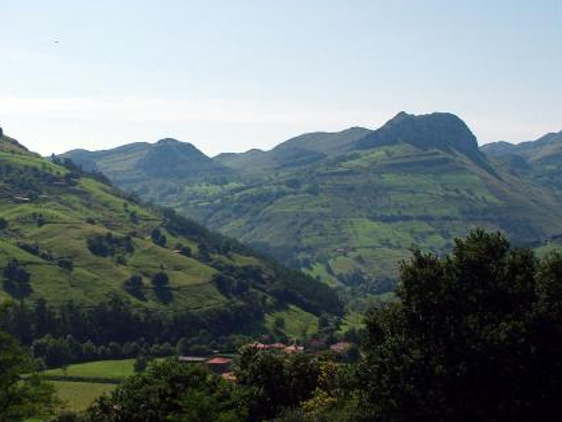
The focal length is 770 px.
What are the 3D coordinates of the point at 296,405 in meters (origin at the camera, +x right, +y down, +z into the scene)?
(0.99, 16.47, 66.95)

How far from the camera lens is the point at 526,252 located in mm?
58752

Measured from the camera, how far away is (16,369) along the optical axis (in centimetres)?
4883

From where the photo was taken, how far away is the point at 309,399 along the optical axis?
66773 mm

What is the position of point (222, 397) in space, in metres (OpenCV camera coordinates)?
(-4.67, 14.28, 59.58)

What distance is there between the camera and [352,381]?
63.7 meters

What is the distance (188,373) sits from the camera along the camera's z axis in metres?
60.3

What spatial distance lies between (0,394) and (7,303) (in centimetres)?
586

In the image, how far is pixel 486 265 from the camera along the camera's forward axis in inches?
2219

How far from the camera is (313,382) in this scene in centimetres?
6932

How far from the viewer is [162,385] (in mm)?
58473

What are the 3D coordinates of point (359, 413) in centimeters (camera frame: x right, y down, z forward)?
(489, 1339, 5298)

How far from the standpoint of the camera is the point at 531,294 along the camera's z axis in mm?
54861
